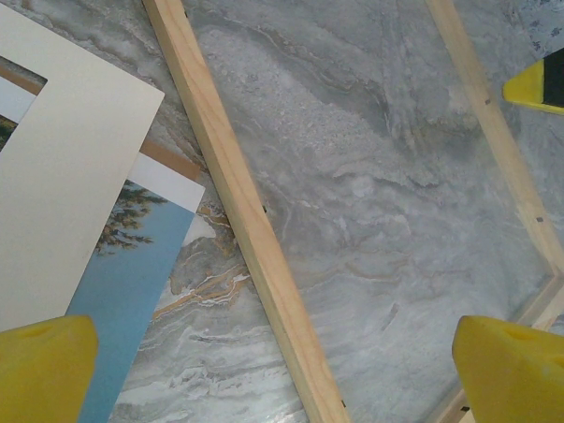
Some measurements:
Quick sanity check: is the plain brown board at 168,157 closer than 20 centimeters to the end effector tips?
yes
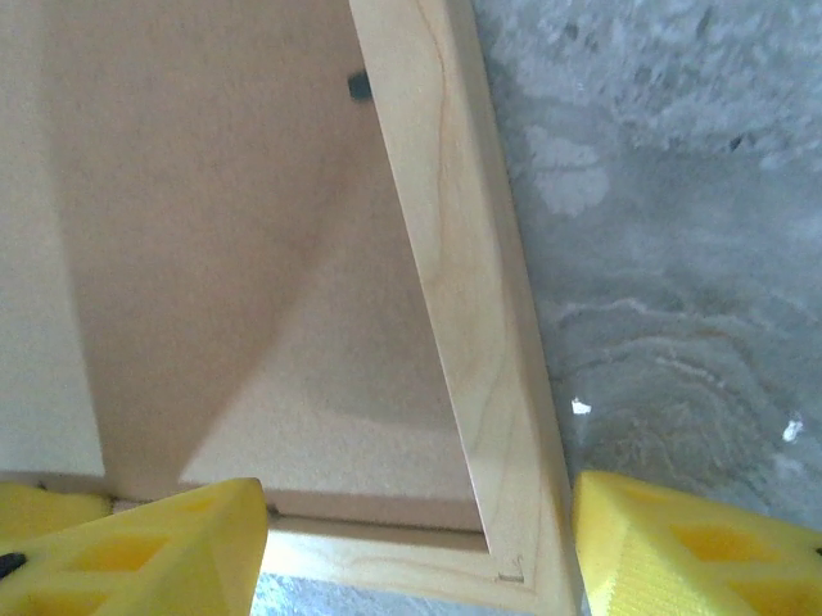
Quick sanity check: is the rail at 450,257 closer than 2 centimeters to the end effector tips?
no
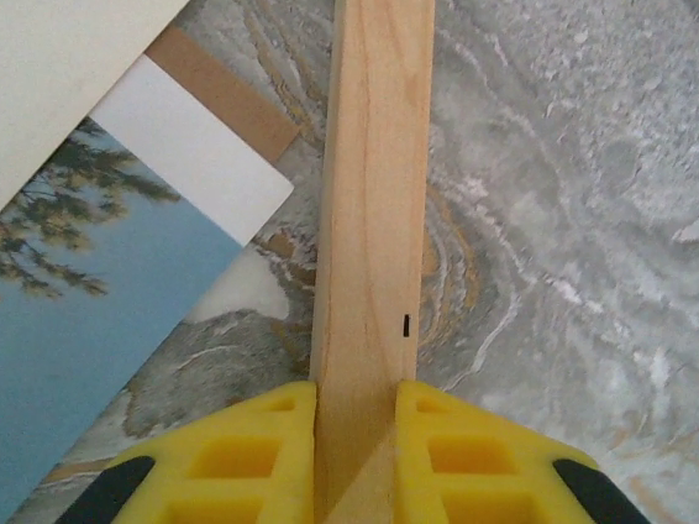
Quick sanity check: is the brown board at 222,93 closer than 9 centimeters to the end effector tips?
yes
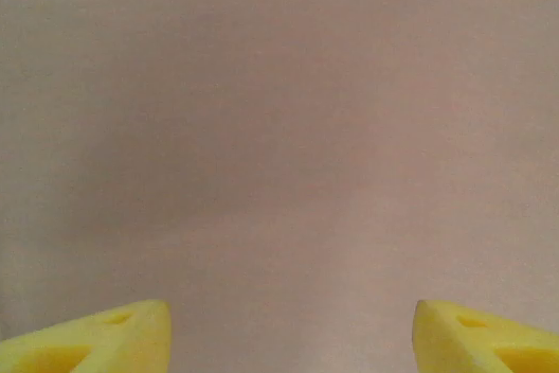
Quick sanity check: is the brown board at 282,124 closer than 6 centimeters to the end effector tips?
no
